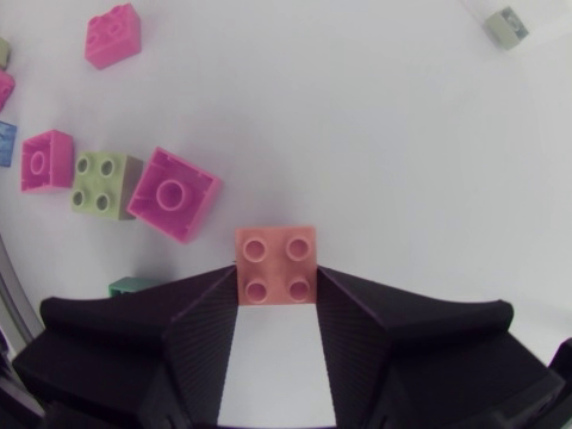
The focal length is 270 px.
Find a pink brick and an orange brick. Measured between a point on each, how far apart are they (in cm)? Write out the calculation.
Pink brick: at (174, 194), depth ~ 11.3 cm
Orange brick: at (277, 265), depth ~ 9.9 cm
Gap across the image ~ 5.2 cm
Depth gap = 11.3 - 9.9 = 1.4 cm
Total distance = sqrt(gap across the image**2 + depth gap**2) = sqrt(5.2**2 + 1.4**2) = 5.4 cm
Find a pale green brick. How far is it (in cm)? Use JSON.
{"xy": [106, 185], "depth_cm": 10.8}
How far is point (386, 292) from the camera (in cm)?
6.4
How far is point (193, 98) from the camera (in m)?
0.131
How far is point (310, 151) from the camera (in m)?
0.133
